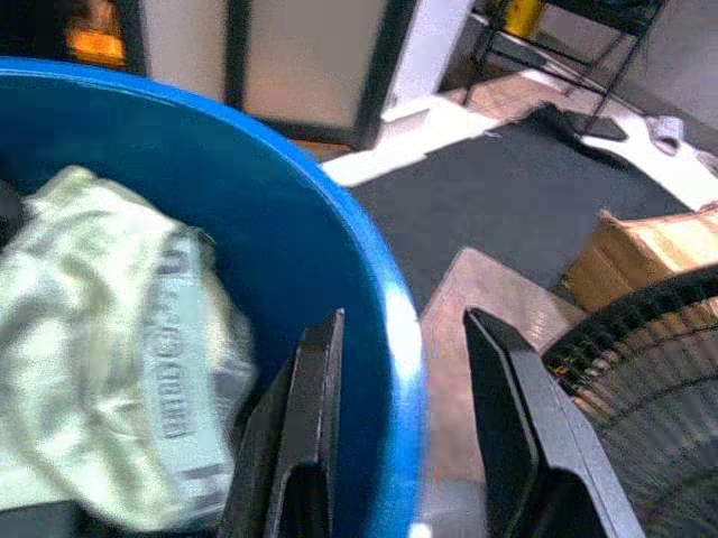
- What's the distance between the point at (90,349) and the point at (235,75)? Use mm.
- About 845 millimeters.
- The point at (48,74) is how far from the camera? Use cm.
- About 22.8 centimeters.
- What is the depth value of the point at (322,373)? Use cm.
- About 8.2 centimeters.
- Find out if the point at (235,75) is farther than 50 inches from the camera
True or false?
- False.
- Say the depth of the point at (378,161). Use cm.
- About 109.3 centimeters.
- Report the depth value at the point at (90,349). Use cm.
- About 20.0 centimeters.
